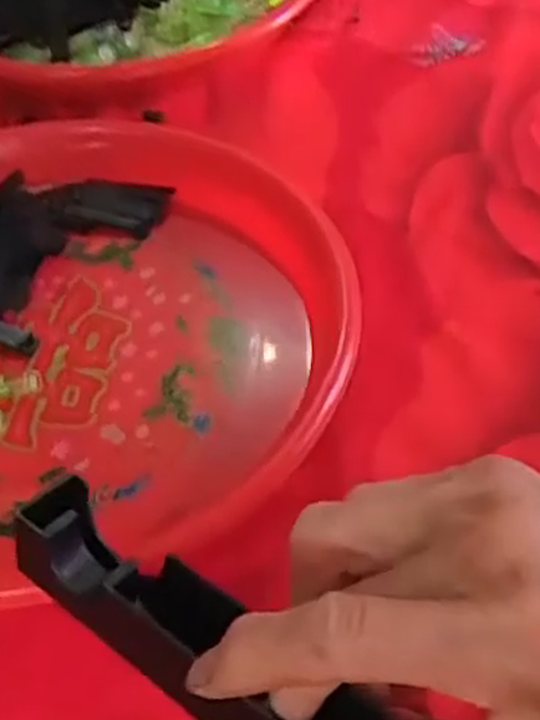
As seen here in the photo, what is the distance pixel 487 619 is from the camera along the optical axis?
0.185m

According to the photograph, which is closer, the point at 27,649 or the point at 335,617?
the point at 335,617

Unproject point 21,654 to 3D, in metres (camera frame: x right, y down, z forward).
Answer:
(-0.083, 0.099, 0.304)

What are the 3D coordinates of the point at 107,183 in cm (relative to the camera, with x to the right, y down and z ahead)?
(-7.8, -8.4, 46.2)

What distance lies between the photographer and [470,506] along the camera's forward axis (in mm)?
214

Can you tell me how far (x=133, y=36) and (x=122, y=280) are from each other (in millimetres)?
150

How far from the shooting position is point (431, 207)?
448mm

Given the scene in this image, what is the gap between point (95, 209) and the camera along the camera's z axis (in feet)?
1.489

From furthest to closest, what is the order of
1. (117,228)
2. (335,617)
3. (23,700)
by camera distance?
(117,228) → (23,700) → (335,617)

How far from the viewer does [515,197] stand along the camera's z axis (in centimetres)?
45.2

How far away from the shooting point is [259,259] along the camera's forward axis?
0.428m

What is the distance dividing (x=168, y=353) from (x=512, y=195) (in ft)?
0.623

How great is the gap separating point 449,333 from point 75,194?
0.194 metres

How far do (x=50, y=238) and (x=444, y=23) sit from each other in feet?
0.871

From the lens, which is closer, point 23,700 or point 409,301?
point 23,700

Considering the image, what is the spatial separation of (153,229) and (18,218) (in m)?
0.061

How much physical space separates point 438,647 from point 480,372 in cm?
21.2

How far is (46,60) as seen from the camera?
0.495 metres

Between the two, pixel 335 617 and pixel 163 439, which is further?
pixel 163 439

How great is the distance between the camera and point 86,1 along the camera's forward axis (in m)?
0.505

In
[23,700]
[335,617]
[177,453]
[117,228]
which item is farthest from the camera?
[117,228]

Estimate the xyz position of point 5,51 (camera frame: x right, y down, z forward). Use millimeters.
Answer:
(-135, -158, 506)

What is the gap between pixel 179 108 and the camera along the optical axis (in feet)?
1.642
